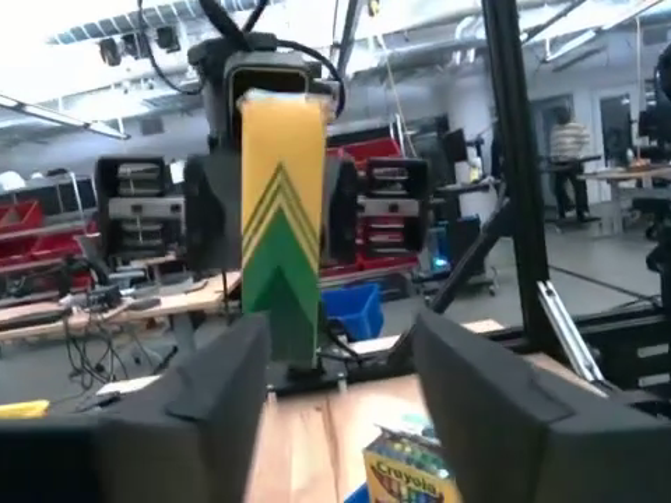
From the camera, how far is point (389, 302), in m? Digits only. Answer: 4.02
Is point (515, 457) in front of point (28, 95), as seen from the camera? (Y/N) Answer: Y.
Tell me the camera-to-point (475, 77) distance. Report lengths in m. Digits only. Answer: 4.61
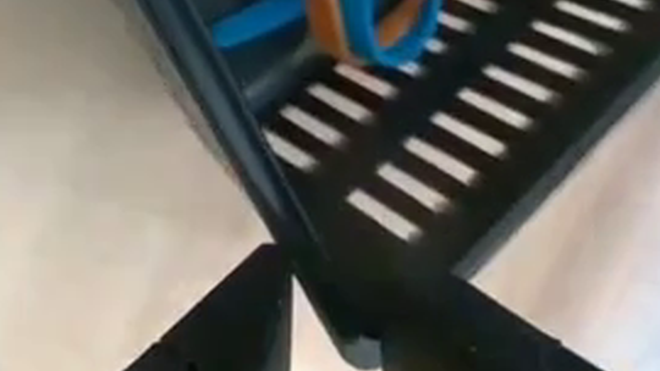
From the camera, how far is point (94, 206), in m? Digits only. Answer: 0.14
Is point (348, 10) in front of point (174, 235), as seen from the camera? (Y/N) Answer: Y.
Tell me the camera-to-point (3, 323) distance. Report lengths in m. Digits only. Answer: 0.14
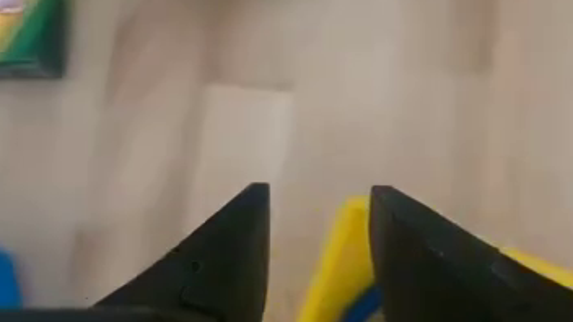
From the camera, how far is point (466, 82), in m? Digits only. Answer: 0.25
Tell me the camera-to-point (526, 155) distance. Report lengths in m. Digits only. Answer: 0.24
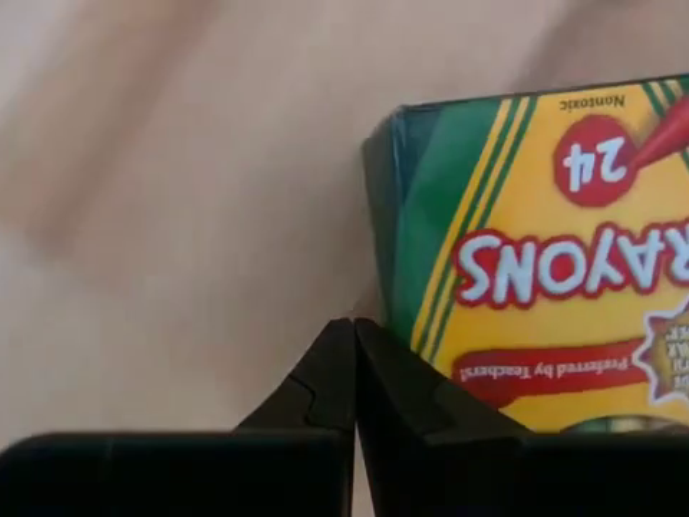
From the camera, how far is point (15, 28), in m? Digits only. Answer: 0.11
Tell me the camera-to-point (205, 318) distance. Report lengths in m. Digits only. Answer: 0.11
